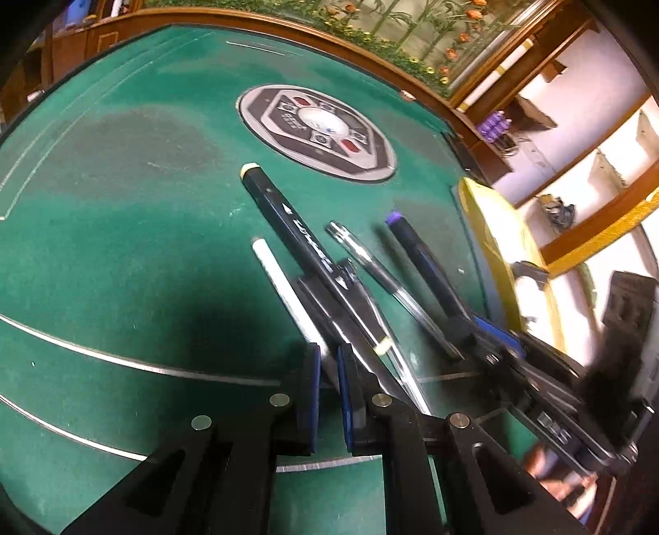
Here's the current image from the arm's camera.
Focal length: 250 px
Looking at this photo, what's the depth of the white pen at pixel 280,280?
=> Approx. 5.4in
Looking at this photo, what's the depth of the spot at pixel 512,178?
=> Approx. 48.7in
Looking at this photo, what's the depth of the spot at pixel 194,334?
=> Approx. 4.3in
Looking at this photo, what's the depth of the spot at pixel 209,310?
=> Approx. 4.7in
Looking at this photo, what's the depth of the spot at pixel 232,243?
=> Approx. 5.5in
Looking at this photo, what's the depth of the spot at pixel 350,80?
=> Approx. 14.9in
